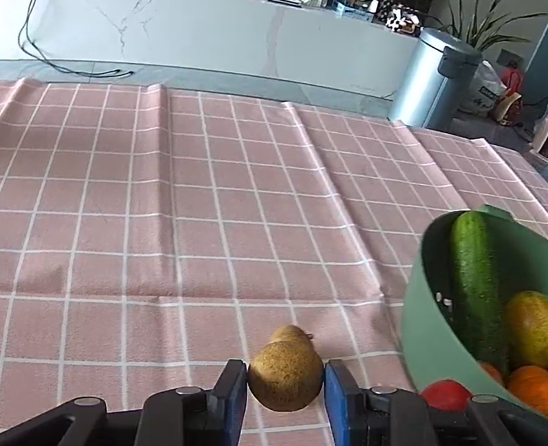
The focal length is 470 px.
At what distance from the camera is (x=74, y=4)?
4.596ft

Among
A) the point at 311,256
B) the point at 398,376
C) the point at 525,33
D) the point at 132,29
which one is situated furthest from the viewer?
the point at 525,33

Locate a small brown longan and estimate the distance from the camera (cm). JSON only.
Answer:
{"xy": [287, 375], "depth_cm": 14.2}

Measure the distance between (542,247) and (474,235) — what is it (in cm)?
9.2

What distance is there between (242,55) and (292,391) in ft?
5.592

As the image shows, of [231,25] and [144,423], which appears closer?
[144,423]

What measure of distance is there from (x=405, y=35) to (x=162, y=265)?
1788 millimetres

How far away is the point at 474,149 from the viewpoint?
680 millimetres

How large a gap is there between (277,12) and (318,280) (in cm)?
151.2

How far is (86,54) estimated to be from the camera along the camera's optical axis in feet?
5.021

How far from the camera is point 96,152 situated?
419 millimetres

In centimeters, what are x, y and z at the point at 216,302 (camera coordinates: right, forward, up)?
(-4.0, 31.4, -5.4)

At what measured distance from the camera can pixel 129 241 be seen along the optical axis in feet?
1.111

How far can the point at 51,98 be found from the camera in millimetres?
481

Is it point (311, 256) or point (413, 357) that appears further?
point (311, 256)

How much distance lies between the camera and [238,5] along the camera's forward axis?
1.564 m

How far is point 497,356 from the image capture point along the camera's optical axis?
0.898ft

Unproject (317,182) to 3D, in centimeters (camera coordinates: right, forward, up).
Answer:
(4.4, 47.0, 4.1)
